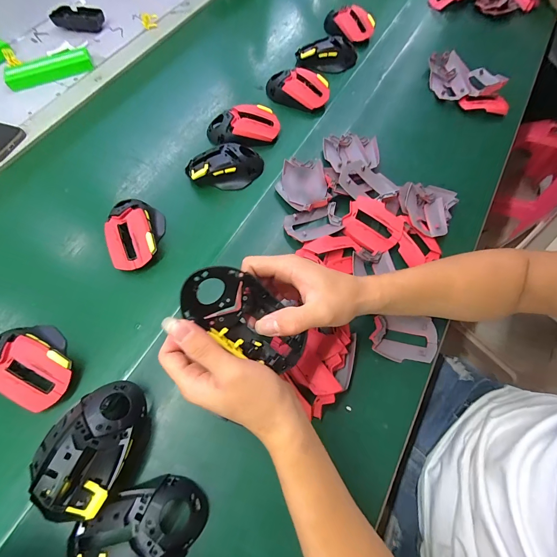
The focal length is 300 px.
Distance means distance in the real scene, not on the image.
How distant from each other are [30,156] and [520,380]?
123.6 centimetres

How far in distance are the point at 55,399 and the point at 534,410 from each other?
541 millimetres

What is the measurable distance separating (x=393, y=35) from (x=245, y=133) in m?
0.406

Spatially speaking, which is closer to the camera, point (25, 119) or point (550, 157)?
point (25, 119)

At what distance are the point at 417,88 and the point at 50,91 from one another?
2.185ft

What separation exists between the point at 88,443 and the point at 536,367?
1048mm

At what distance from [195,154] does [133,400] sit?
369mm

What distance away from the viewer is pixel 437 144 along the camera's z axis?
1.644ft

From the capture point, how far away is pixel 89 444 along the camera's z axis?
10.80 inches

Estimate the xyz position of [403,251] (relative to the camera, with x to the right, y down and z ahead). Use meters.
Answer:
(0.164, -0.036, 0.397)

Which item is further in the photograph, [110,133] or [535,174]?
[535,174]

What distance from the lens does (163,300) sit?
1.265 ft

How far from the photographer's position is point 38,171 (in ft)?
1.576

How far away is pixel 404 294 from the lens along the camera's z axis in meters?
0.297

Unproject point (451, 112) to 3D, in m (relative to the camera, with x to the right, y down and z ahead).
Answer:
(0.298, -0.286, 0.519)

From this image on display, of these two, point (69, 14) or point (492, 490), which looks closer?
point (492, 490)

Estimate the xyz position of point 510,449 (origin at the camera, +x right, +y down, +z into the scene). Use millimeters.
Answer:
(250, 184, 326)

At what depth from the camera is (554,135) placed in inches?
34.66

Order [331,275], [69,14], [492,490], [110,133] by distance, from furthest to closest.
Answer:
[69,14]
[110,133]
[492,490]
[331,275]

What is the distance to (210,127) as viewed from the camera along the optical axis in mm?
497

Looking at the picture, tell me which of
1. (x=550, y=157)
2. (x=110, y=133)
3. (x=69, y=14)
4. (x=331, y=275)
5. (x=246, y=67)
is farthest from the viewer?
(x=550, y=157)

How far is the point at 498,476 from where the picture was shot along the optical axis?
0.318 m

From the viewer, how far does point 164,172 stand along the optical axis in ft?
1.562
